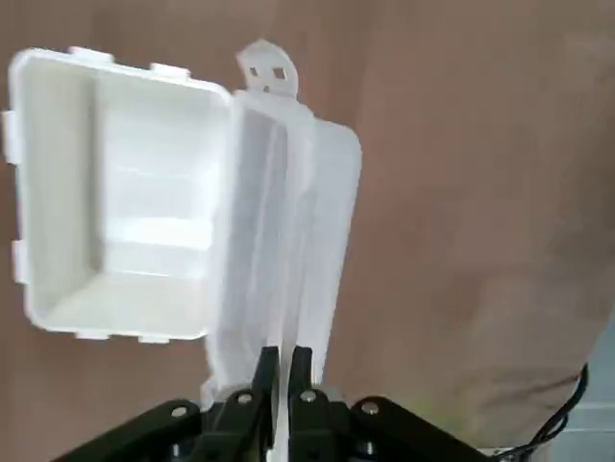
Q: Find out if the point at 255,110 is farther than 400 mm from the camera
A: No
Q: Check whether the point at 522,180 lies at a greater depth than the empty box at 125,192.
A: Yes
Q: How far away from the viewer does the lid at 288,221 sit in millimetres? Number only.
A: 154
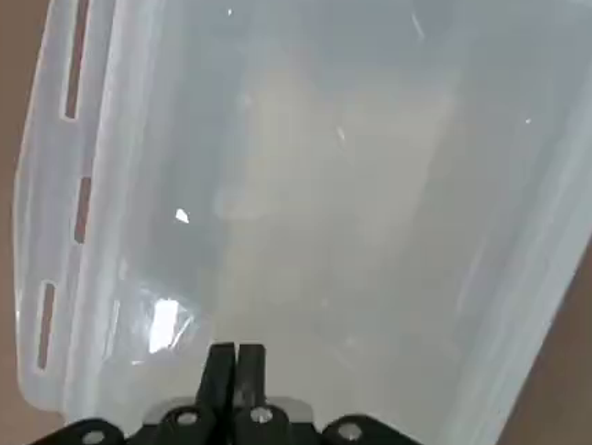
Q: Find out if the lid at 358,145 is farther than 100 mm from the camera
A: Yes
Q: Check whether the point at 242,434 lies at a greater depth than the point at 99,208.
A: No
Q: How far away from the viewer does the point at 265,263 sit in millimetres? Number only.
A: 269
